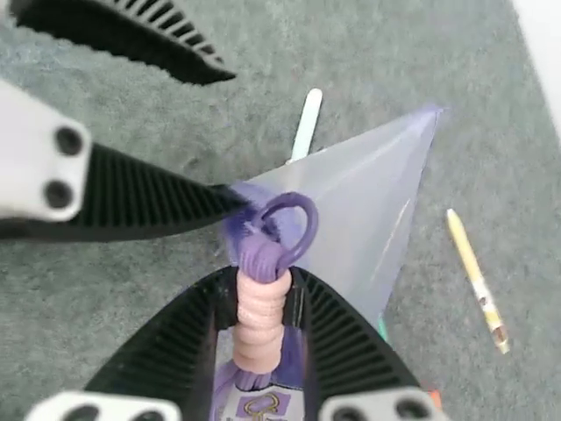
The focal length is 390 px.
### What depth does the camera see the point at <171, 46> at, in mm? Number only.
112

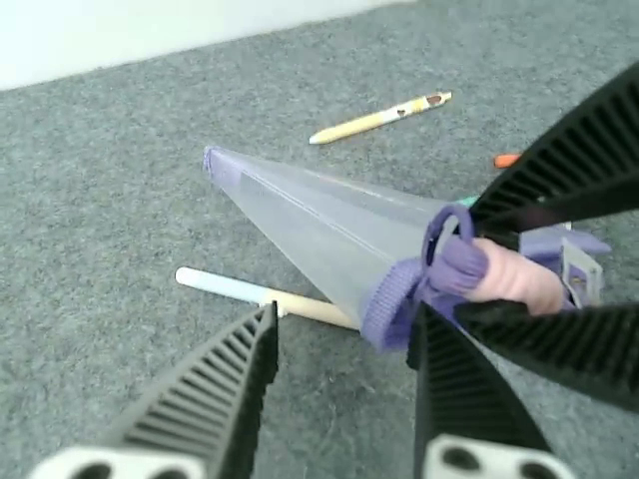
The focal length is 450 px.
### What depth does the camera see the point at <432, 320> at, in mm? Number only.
128

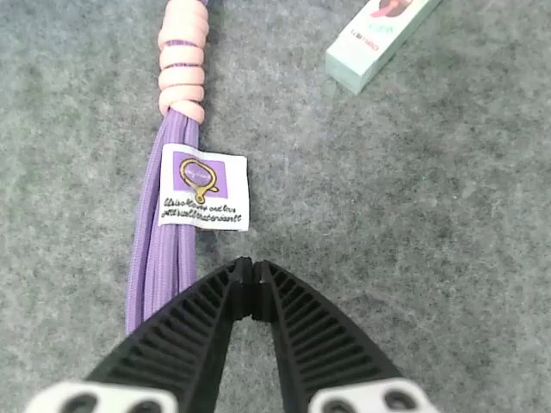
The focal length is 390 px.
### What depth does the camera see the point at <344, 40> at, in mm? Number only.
140

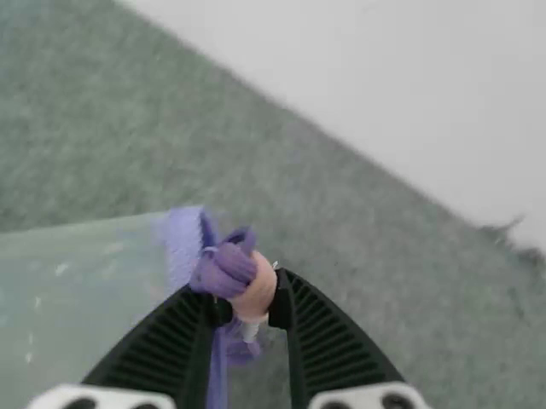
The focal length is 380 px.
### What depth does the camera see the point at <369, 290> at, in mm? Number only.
356

